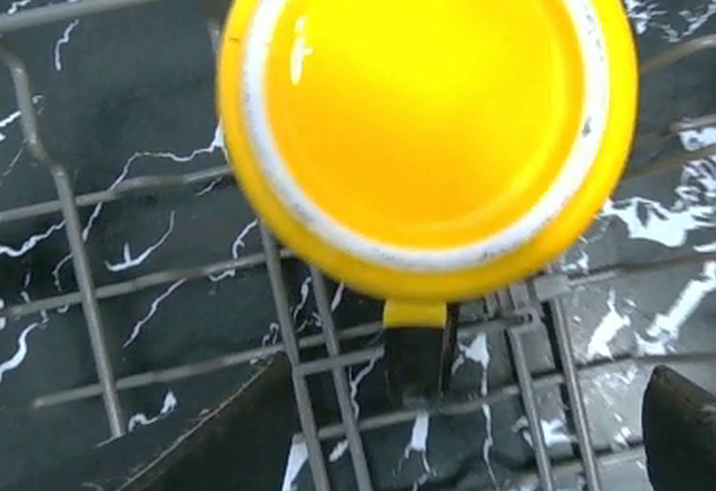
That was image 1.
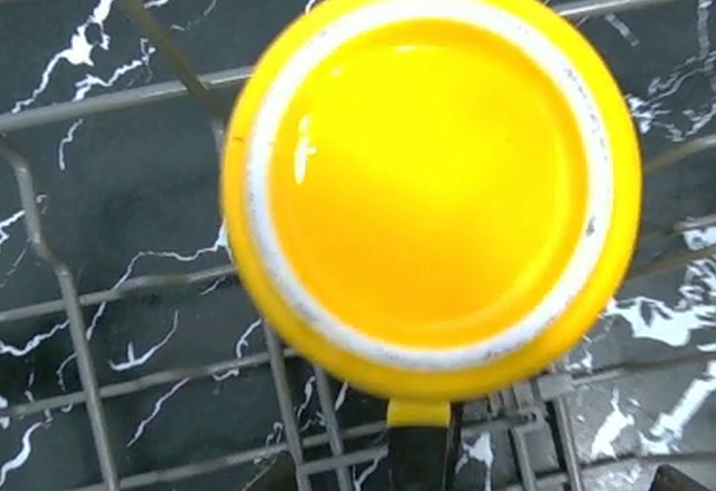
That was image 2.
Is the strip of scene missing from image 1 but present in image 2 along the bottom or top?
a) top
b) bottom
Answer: a
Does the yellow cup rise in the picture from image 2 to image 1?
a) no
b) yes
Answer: b
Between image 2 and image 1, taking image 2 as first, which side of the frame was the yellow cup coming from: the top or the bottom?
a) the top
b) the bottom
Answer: b
